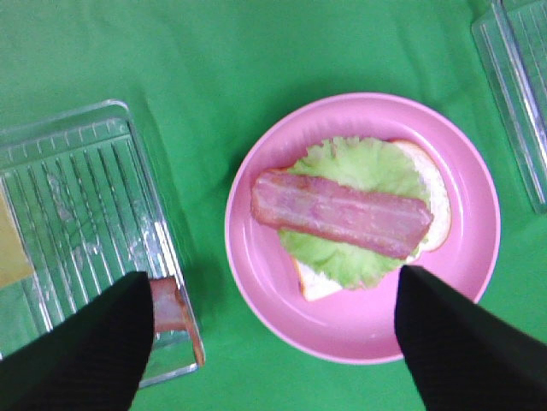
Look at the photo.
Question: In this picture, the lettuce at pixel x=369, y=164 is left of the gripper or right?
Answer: Right

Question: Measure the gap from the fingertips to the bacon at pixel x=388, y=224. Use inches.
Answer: About 8.5 inches

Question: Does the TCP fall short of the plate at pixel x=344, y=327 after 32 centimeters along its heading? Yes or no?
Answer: No

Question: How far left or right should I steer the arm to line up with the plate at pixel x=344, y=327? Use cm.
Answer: Right: 6.1 centimeters

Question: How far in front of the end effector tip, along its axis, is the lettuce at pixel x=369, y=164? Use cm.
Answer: About 20.3 centimeters

